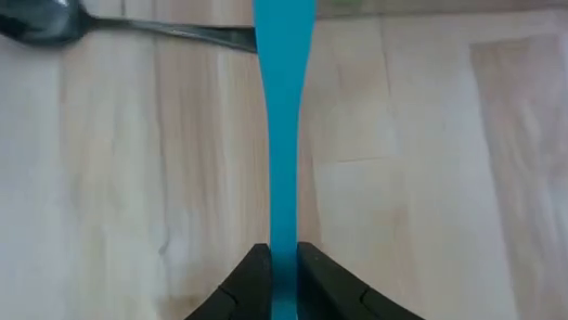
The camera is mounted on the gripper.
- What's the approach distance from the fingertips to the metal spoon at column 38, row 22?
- 9.9 cm.
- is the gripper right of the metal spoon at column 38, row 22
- Yep.
